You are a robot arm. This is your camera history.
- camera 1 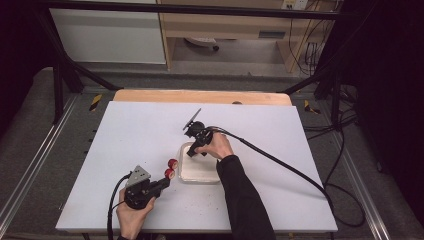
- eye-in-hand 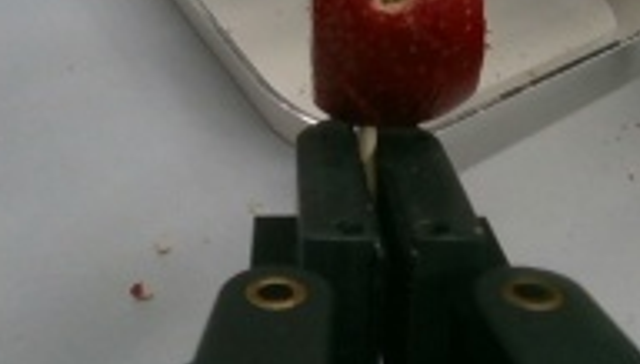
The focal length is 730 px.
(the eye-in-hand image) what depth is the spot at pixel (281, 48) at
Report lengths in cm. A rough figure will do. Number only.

19

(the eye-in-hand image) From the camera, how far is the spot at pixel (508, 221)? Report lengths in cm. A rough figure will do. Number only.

18

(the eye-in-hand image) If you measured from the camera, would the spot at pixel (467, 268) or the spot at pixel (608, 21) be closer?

spot at pixel (467, 268)

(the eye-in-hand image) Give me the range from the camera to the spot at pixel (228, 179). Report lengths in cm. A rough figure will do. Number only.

16

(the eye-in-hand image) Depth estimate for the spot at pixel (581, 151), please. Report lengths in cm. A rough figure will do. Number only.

20

